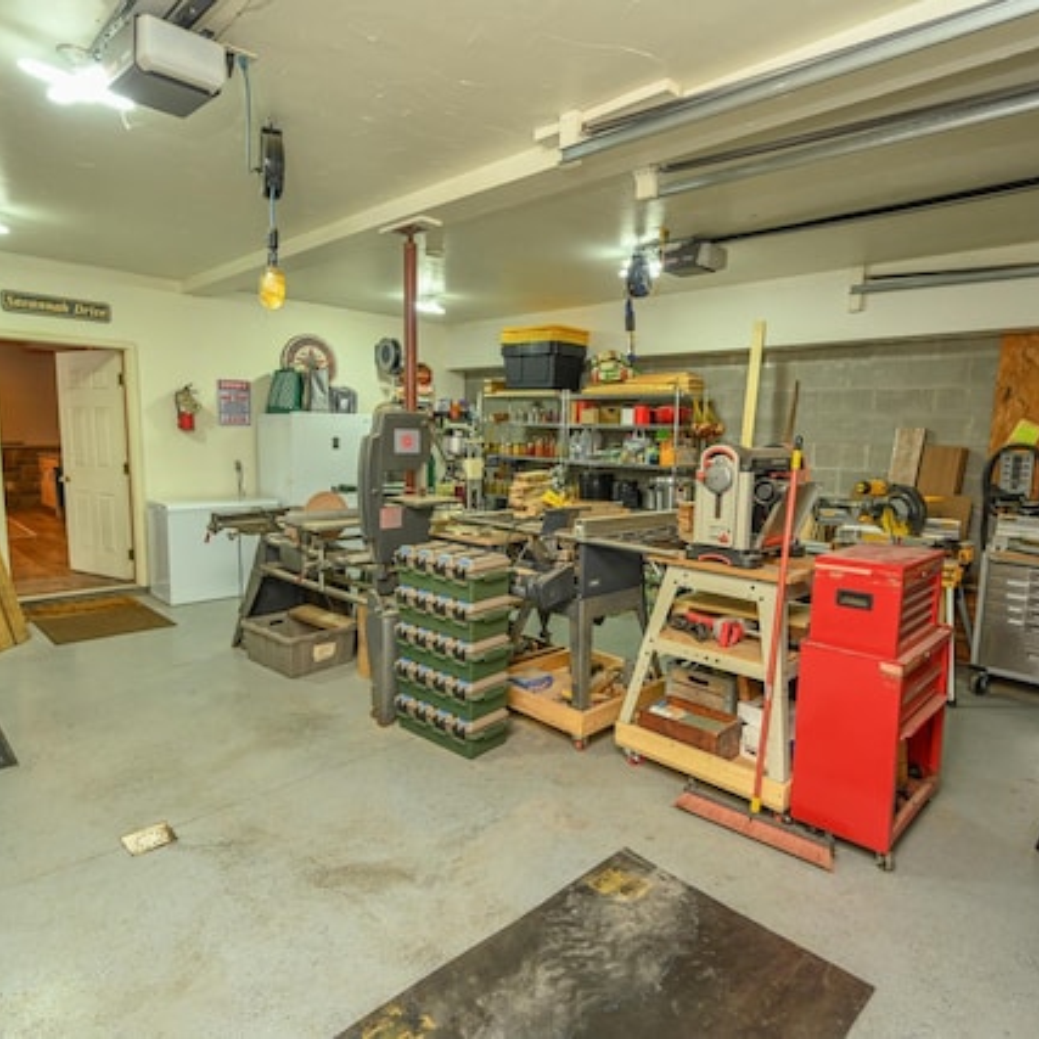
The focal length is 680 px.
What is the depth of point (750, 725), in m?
2.84
